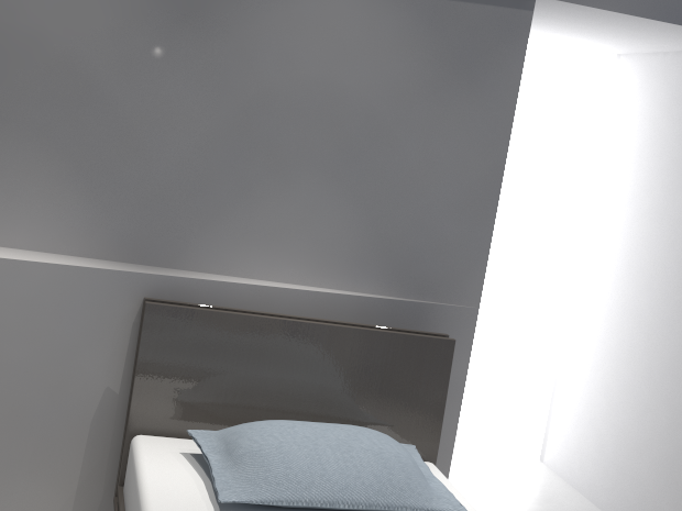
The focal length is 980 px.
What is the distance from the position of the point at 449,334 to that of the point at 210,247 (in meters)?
0.91

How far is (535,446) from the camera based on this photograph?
203 inches

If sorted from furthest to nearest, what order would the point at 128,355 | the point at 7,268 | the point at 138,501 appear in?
the point at 128,355 > the point at 7,268 > the point at 138,501

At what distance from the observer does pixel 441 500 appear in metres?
2.80

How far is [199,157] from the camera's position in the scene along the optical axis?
3.18 meters

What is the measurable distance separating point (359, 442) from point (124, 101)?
50.9 inches

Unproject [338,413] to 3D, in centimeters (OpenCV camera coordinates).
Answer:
(-1, 51, 320)

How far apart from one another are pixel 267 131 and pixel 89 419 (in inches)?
43.1

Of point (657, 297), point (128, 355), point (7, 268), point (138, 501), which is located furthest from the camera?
point (657, 297)

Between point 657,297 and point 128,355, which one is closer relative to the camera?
point 128,355

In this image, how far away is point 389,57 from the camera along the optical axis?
3.28m

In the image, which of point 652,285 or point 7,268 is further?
point 652,285

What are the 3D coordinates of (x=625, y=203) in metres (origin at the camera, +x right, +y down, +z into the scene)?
(1.27, -0.24, 4.48)

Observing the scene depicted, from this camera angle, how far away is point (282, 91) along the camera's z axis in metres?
3.21

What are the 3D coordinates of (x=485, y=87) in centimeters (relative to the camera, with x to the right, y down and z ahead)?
(50, -58, 339)

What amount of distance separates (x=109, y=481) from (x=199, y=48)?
143cm

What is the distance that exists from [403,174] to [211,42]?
794 millimetres

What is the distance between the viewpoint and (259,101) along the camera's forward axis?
3192 millimetres

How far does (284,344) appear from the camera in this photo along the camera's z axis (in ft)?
10.3

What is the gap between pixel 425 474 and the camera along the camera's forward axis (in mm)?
2933

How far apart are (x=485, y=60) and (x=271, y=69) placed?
0.75 m

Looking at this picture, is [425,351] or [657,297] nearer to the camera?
[425,351]

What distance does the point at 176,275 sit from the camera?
311cm
